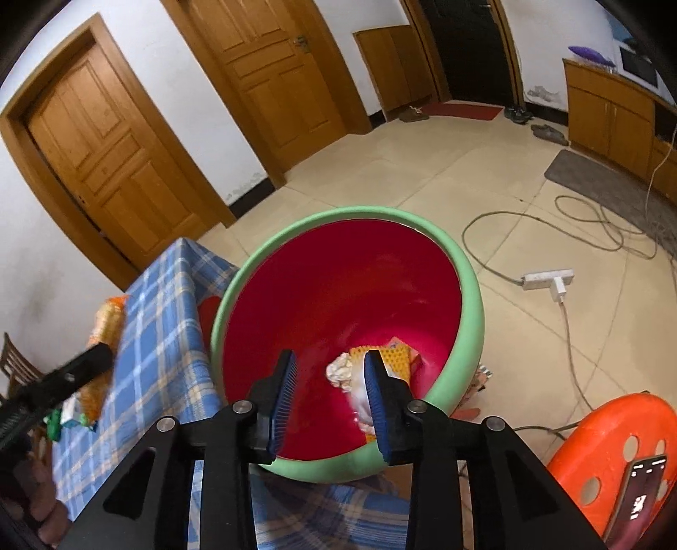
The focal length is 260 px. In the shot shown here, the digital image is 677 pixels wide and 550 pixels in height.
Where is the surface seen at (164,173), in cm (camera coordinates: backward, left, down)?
(-141.1, 117.3, -80.7)

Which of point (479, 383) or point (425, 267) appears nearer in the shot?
point (425, 267)

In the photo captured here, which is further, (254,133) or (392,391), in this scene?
(254,133)

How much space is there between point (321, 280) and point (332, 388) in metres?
0.169

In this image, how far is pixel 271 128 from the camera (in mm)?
1674

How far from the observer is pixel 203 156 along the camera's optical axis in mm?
1355

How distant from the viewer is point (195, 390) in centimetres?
17.2

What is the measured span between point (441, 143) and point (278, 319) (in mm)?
1610

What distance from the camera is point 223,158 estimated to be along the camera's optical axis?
56.51 inches

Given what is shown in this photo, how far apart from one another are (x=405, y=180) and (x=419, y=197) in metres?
0.184

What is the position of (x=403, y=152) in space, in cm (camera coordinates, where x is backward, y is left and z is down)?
(-145.0, -44.2, -86.6)

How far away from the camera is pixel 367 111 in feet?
5.919

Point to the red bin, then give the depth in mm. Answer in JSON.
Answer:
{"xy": [338, 288], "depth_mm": 332}

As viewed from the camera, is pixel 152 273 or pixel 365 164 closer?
pixel 152 273

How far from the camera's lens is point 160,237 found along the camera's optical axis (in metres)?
1.653

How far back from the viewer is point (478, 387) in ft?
1.078

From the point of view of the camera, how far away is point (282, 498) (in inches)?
7.71

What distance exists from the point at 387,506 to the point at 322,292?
10.14 inches
